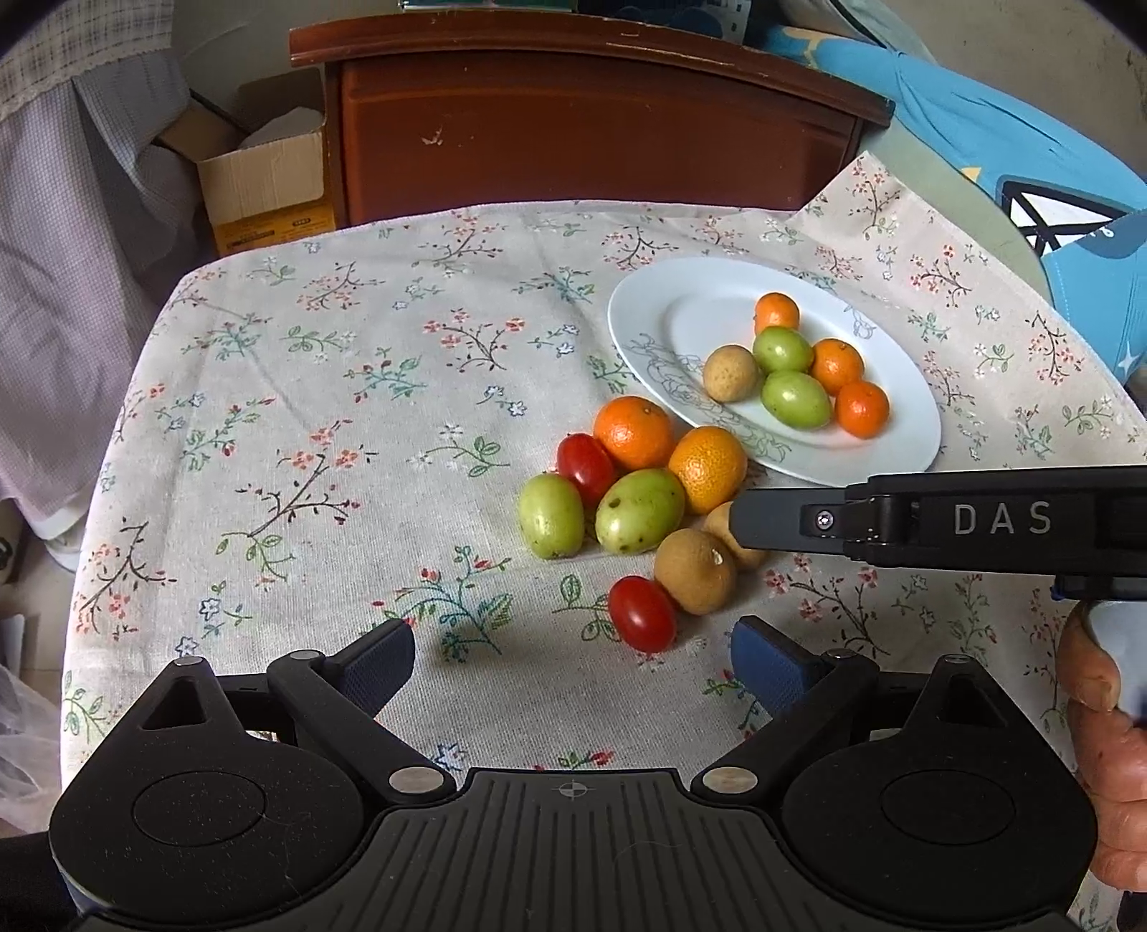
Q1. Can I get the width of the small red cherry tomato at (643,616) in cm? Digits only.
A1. 2

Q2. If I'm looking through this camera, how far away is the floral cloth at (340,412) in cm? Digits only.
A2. 23

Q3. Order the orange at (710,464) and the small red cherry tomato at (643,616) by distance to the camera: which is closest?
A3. small red cherry tomato

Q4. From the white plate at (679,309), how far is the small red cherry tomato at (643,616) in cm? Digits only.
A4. 21

